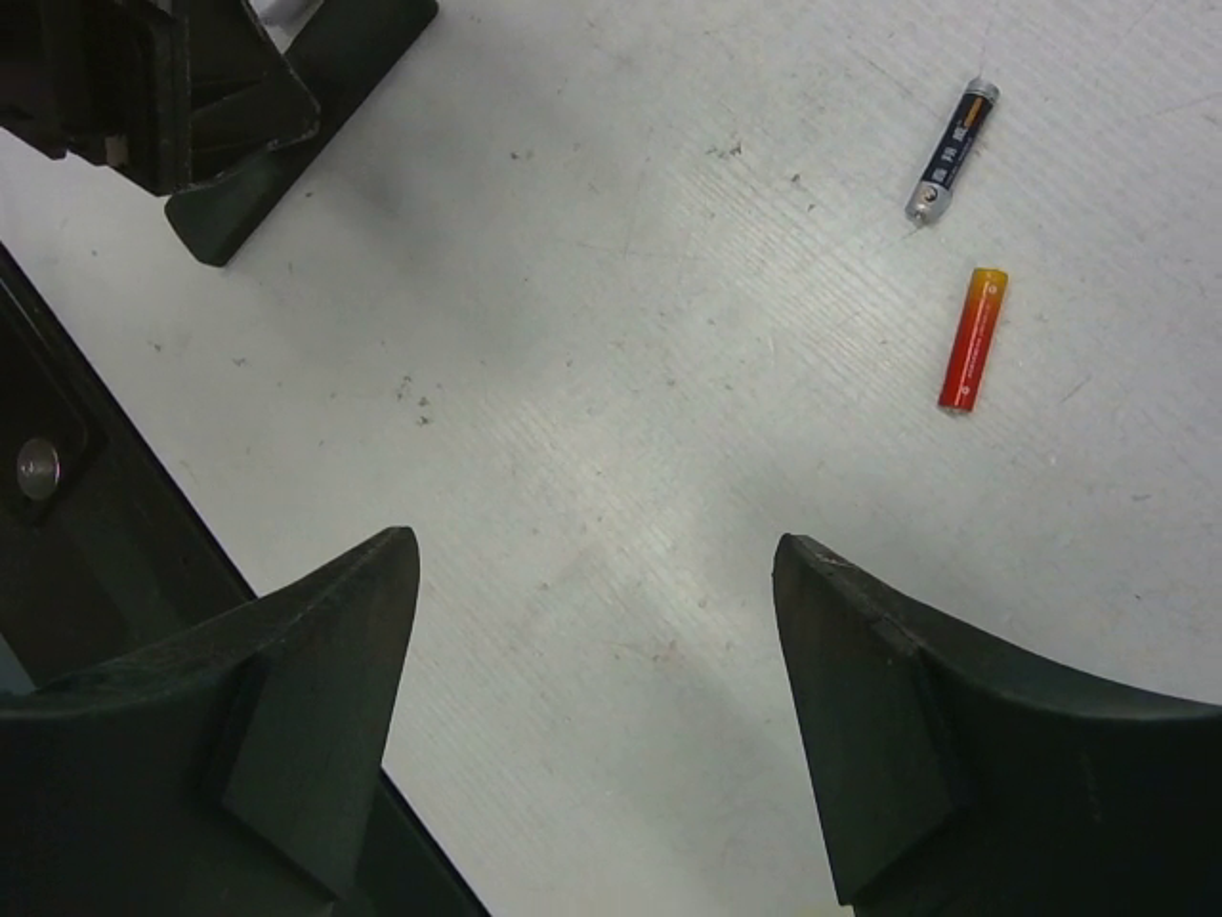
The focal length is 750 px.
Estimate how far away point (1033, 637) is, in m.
0.225
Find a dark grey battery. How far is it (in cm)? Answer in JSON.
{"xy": [930, 199], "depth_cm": 22.9}
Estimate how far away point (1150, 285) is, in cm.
21.6
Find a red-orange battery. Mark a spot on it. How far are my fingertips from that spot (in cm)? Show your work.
Where the fingertips would meet: at (592, 550), depth ≈ 14.9 cm
Red-orange battery: at (986, 291), depth ≈ 22.3 cm
Forward = object depth - fingertip depth = 22.3 - 14.9 = 7.4 cm
Right of the fingertips ≈ 11.6 cm
Down from the fingertips ≈ -6.8 cm
Distance = √(forward² + right² + down²) = √(7.4² + 11.6² + (-6.8)²) = 15.3 cm
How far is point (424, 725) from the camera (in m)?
0.299
